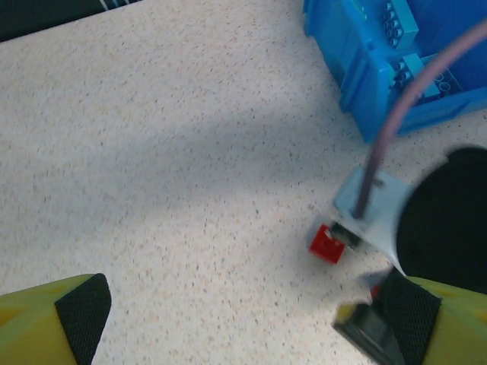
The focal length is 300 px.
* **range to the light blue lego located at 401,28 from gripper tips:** 43.7 centimetres
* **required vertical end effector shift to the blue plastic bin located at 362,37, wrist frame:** 6.8 centimetres up
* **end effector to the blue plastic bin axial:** 26.2 centimetres
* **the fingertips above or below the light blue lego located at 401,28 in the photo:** below
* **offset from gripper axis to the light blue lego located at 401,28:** 20.3 centimetres right and 7.8 centimetres up
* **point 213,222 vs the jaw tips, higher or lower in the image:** higher
